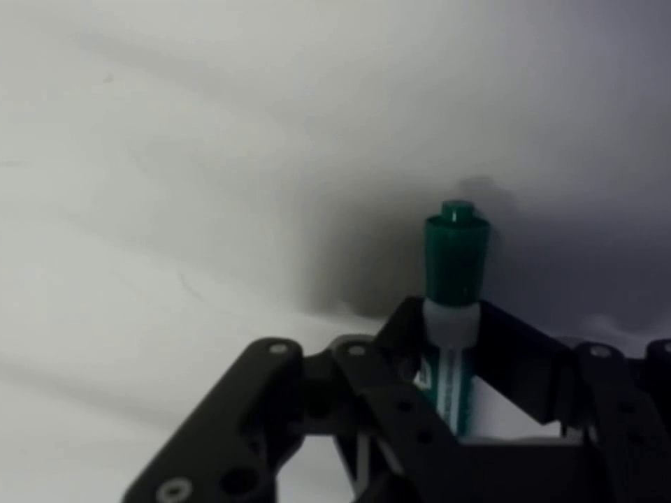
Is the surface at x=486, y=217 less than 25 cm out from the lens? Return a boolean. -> true
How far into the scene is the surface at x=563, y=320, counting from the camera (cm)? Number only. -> 16.2
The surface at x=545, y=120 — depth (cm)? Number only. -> 14.4
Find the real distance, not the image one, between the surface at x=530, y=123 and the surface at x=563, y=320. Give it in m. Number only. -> 0.063
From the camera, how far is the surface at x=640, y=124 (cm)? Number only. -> 14.2
